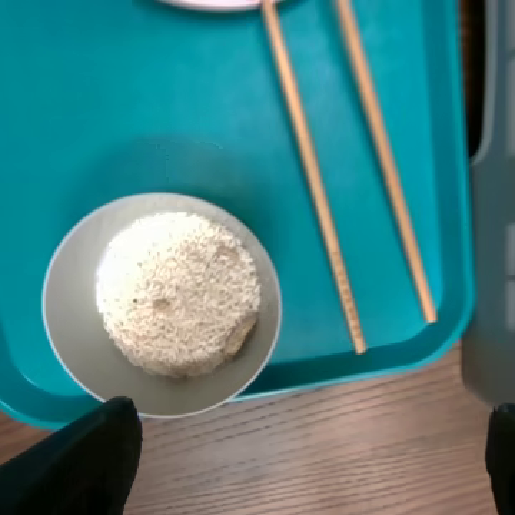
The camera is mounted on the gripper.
Suppose another picture is butted against this photo's left edge. Is the rice-filled grey bowl at pixel <160, 303> nearer that shared border than the opposite edge? -> yes
Suppose the teal tray at pixel <30, 115> gets bumped rightward in the photo. Does that move it toward the centre? -> yes
